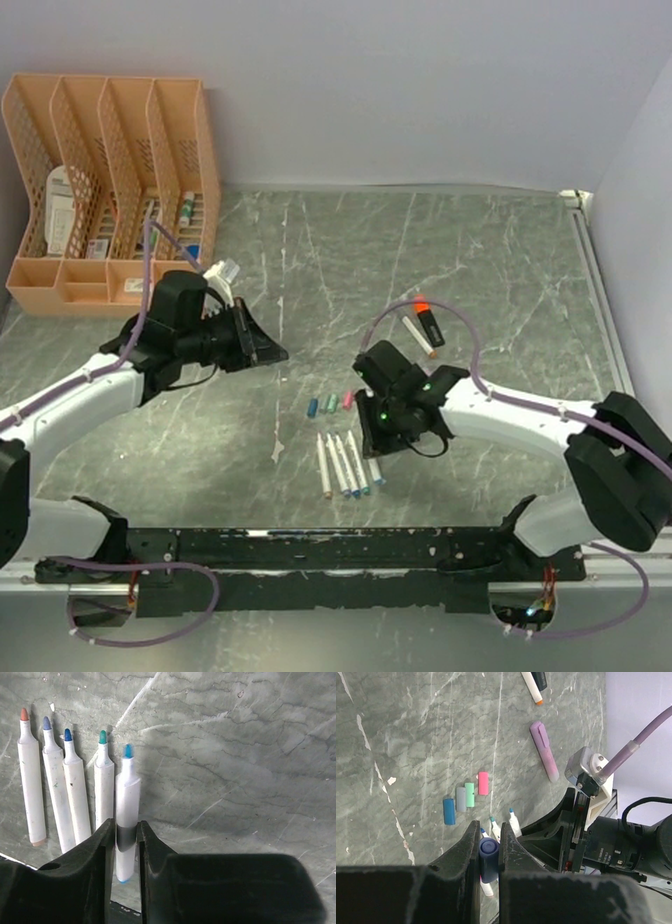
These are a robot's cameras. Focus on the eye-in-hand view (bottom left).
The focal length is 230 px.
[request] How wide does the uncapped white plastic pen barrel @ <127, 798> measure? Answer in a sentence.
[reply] My estimate is 0.014 meters.
